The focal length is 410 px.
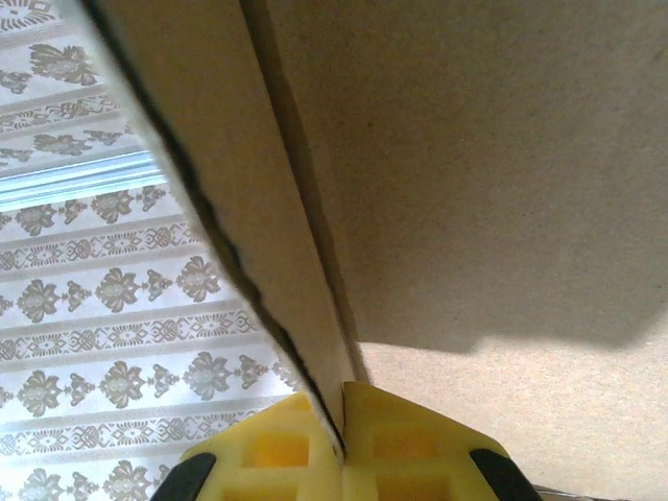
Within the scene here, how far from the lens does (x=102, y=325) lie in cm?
61.8

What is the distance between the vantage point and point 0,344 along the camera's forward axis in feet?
2.08

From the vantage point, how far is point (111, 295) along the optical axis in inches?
24.49

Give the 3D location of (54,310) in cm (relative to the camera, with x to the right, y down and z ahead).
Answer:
(-44.2, 9.4, 63.1)

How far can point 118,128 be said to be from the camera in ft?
1.75

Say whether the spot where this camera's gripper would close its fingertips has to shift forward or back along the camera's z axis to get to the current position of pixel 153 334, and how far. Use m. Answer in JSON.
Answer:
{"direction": "forward", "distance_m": 0.512}

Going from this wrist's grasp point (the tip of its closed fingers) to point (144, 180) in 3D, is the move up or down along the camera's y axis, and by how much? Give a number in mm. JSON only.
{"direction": "up", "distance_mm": 144}

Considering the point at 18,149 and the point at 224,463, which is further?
the point at 18,149

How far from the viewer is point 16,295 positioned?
0.64 meters

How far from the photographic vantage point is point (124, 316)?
615mm

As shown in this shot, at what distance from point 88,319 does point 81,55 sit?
400 mm

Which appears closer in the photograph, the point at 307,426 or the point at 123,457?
the point at 307,426

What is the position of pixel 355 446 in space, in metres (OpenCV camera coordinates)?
(0.003, 0.032, 0.066)

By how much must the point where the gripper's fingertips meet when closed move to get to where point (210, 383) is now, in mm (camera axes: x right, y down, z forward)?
(-184, 156, 491)

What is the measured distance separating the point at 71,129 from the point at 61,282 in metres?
0.25

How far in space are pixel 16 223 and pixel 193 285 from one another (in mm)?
329

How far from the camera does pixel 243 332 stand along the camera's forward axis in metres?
0.59

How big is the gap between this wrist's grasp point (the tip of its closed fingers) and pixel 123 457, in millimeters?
643

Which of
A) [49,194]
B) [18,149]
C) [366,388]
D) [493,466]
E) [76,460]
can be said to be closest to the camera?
[493,466]

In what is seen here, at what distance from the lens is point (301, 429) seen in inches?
2.83

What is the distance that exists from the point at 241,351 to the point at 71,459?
306mm

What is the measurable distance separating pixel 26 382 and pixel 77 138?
38.6 centimetres

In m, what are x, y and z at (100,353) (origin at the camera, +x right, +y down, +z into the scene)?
(-0.359, 0.157, 0.613)

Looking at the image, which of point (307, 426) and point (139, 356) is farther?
point (139, 356)

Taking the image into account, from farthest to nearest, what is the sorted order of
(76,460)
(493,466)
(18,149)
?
(76,460)
(18,149)
(493,466)

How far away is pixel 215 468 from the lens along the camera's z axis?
61 millimetres
